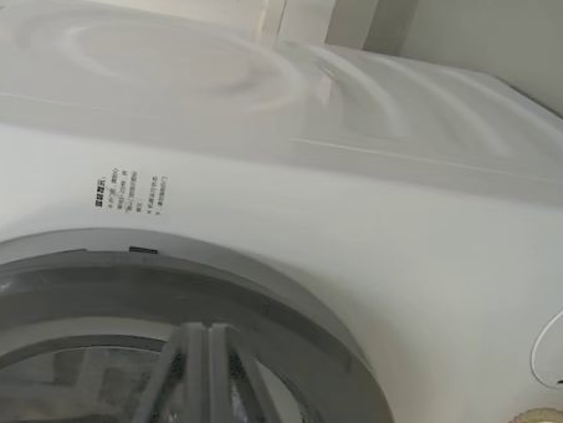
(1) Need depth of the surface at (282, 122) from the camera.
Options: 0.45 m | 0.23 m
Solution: 0.45 m
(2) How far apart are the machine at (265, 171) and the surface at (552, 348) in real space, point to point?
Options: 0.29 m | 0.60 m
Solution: 0.29 m
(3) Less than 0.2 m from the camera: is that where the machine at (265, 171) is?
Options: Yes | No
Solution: No
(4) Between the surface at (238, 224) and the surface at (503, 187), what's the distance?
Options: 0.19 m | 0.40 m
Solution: 0.19 m
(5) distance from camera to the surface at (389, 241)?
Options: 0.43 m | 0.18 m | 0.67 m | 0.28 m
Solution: 0.43 m
